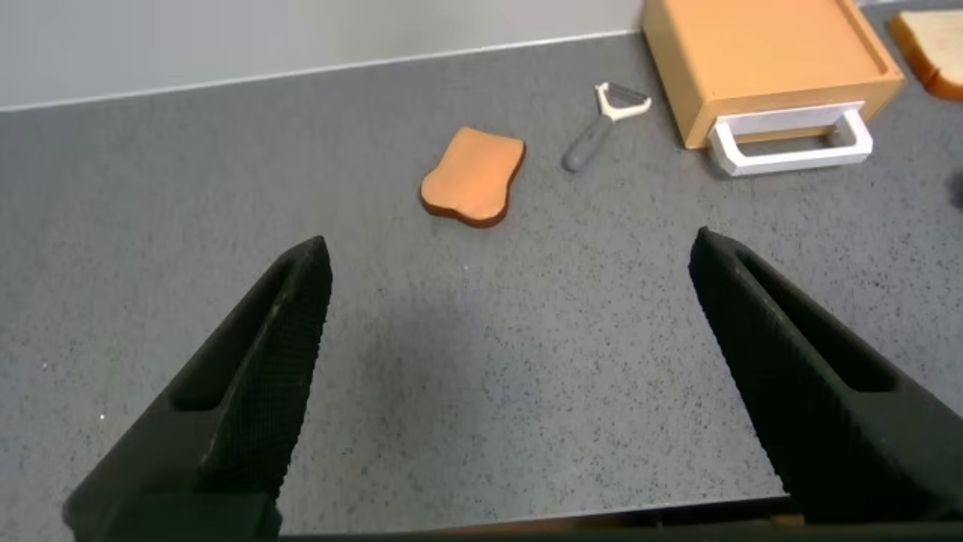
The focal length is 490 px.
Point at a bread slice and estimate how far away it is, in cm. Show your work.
Pixel: (473, 175)
Endpoints: (438, 164), (508, 186)
Span in the image = √((508 − 438)² + (186 − 164)²) = 73 px
Real span ≈ 8.2 cm
Distance = focal length × real span ÷ span in the image = 490 × 8.2 ÷ 73 = 55.0 cm
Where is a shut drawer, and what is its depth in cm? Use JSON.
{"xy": [771, 60], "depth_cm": 49.7}
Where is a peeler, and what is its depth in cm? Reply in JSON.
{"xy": [604, 124], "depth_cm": 55.4}
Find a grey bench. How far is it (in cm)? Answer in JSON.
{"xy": [497, 393], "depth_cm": 44.1}
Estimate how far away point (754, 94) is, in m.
0.471
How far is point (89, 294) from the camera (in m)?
0.521
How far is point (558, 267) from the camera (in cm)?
49.3
